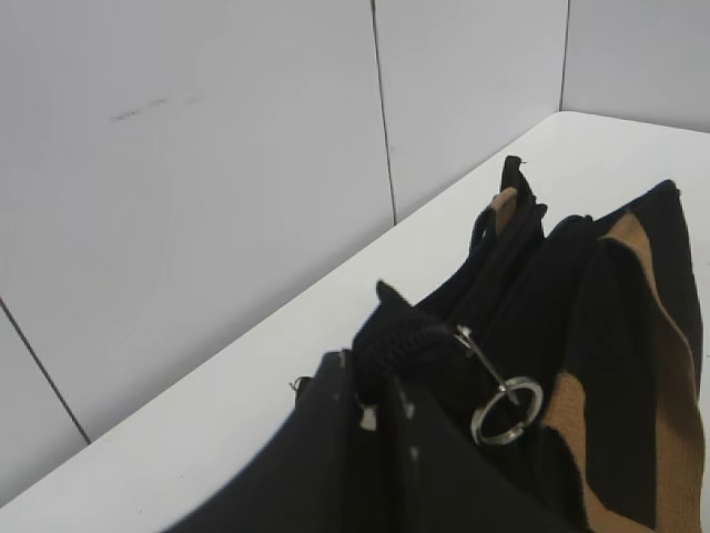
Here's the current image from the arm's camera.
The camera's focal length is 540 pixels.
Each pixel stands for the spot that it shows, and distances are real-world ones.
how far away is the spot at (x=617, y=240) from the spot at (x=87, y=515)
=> about 367 millimeters
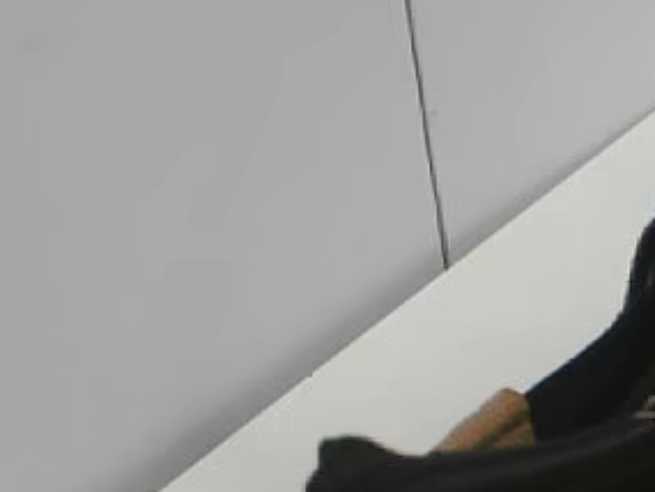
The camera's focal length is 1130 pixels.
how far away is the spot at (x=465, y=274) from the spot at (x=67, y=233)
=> about 250 millimeters
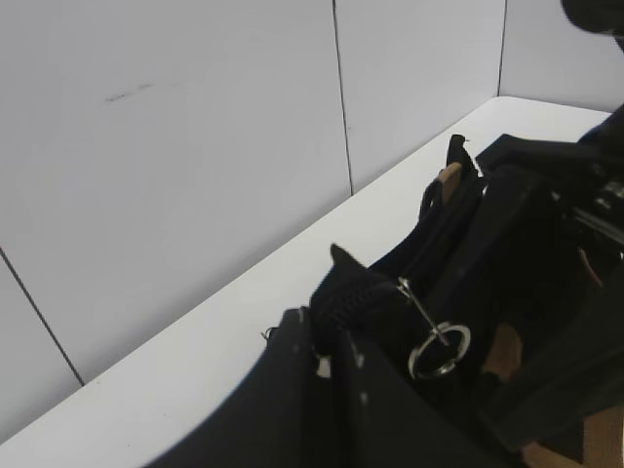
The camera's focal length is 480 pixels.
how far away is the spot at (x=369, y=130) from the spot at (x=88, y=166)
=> about 357 millimeters
